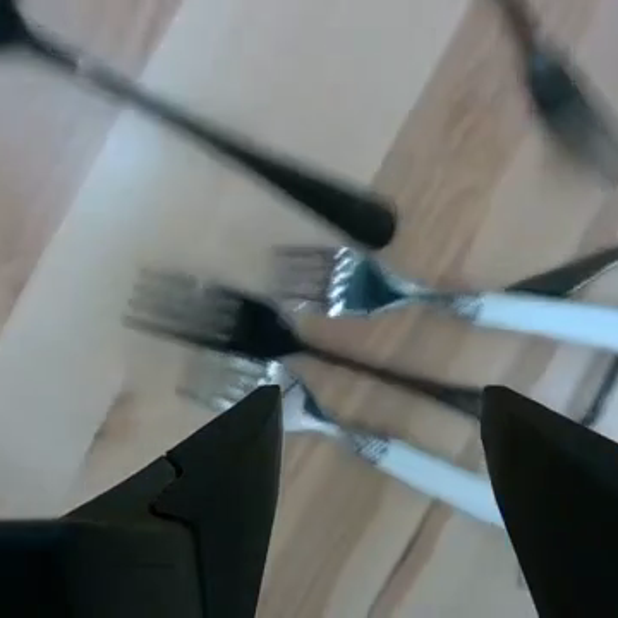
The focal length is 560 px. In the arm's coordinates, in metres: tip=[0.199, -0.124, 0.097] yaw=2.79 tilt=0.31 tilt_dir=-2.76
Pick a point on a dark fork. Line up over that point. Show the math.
Dark fork: pixel (290, 344)
Going straight down, the gripper lands at: (297, 328)
Offset right in the image: about -0.002 m
Offset up in the image: about -0.006 m
Image right, in the arm's axes = (cos(yaw), sin(yaw)) = (cos(2.79), sin(2.79)) = (-0.939, 0.344)
Image up, in the arm's axes = (-sin(yaw), cos(yaw)) = (-0.344, -0.939)
Move = offset right * image right + offset up * image up = -0.002 * (-0.939, 0.344) + (-0.006) * (-0.344, -0.939) = (0.004, 0.005) m
New position = tip + move = (0.199, -0.124) + (0.004, 0.005) = (0.203, -0.119) m
Length of the move = sqrt(0.004^2 + 0.005^2) = 0.006 m
Lined up before the move (within 0.02 m)? 0.006 < 0.02, so yes
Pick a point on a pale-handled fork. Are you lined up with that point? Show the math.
Pale-handled fork: pixel (481, 313)
Going straight down, the gripper lands at: (297, 328)
Offset right in the image: about 0.071 m
Offset up in the image: about 0.004 m
Image right, in the arm's axes = (cos(yaw), sin(yaw)) = (cos(2.79), sin(2.79)) = (-0.939, 0.344)
Image up, in the arm's axes = (-sin(yaw), cos(yaw)) = (-0.344, -0.939)
Move = offset right * image right + offset up * image up = 0.071 * (-0.939, 0.344) + 0.004 * (-0.344, -0.939) = (-0.068, 0.021) m
New position = tip + move = (0.199, -0.124) + (-0.068, 0.021) = (0.131, -0.103) m
Length of the move = sqrt((-0.068)^2 + 0.021^2) = 0.071 m
Lined up (within 0.02 m)? 0.071 >= 0.02, so no
